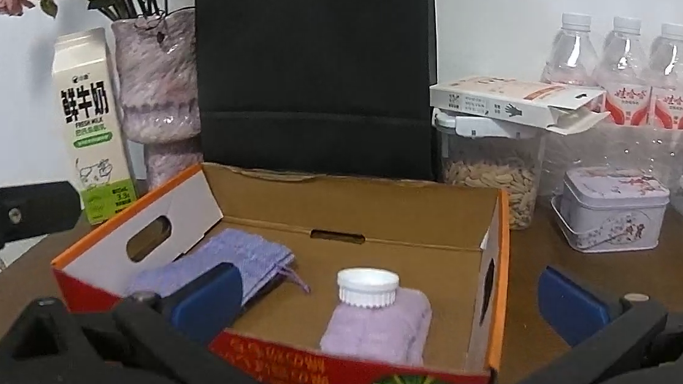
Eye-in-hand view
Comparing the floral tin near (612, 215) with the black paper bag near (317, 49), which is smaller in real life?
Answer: The floral tin.
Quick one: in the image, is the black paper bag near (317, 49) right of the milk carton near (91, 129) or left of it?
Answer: Right.
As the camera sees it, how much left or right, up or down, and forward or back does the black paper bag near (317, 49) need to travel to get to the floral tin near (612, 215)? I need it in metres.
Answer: 0.284 metres to the right, 0.159 metres down, 0.021 metres back.
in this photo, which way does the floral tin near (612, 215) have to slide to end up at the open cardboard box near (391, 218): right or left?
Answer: Left.
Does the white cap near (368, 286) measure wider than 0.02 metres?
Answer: Yes.
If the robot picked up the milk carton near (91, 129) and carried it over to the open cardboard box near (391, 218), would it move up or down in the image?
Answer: Down.
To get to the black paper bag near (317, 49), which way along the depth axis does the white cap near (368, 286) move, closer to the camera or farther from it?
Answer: Farther.
